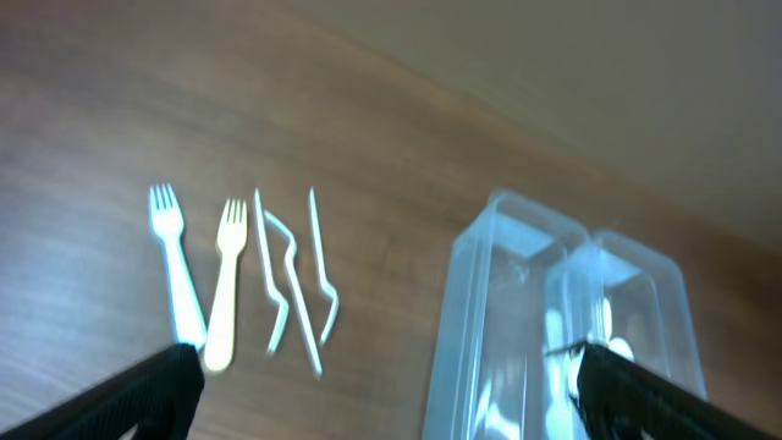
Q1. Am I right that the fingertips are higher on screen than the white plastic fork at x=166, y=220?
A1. Nope.

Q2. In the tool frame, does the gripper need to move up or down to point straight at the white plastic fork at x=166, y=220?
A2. The gripper should go down.

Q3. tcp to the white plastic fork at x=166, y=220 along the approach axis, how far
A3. Approx. 11 inches.

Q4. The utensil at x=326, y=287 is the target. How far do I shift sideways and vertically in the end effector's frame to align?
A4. It's 3 inches to the left and 7 inches down.

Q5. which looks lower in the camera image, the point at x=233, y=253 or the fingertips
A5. The fingertips are lower in the camera image.

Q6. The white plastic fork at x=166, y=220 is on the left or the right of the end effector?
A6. Confirmed: left.

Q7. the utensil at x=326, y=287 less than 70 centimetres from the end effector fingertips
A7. yep

